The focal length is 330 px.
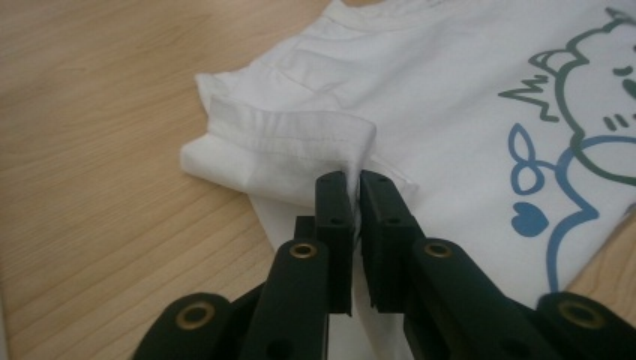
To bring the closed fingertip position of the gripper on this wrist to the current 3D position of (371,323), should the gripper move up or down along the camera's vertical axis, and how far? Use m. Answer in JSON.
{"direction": "down", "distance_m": 0.039}

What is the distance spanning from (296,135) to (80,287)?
0.117 meters

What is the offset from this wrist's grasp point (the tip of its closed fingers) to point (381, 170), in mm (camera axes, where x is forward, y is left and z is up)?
(42, -21, 12)

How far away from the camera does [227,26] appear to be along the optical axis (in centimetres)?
24.4

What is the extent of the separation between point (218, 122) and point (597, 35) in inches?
9.61

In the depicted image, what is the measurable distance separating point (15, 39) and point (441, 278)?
0.351 metres

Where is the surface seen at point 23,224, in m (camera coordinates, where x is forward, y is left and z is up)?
(0.163, 0.149, -0.022)

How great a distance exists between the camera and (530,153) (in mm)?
163

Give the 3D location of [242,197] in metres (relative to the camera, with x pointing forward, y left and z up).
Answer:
(0.162, 0.038, -0.009)

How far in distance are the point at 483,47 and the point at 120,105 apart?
0.773ft

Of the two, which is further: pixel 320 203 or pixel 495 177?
pixel 495 177

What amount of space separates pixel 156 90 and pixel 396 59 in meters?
0.157

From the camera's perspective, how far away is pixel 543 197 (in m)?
0.143

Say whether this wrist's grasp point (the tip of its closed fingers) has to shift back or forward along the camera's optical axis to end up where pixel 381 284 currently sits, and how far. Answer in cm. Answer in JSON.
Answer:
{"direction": "back", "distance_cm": 3.4}

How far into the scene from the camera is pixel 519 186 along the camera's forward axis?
150mm

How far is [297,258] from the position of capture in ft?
0.230

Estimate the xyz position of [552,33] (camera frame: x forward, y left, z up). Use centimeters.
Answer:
(21.3, -15.5, 9.7)

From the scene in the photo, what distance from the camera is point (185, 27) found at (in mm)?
248

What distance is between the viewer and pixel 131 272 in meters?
0.145

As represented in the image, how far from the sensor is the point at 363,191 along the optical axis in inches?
4.07

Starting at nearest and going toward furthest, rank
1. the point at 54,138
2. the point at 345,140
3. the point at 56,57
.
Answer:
1. the point at 345,140
2. the point at 54,138
3. the point at 56,57

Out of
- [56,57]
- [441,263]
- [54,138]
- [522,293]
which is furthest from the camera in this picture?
[56,57]

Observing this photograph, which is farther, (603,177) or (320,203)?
(603,177)

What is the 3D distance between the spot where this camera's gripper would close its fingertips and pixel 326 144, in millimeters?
32

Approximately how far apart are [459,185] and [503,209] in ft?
0.069

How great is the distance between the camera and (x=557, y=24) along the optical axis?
217 millimetres

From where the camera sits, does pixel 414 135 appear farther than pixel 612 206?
Yes
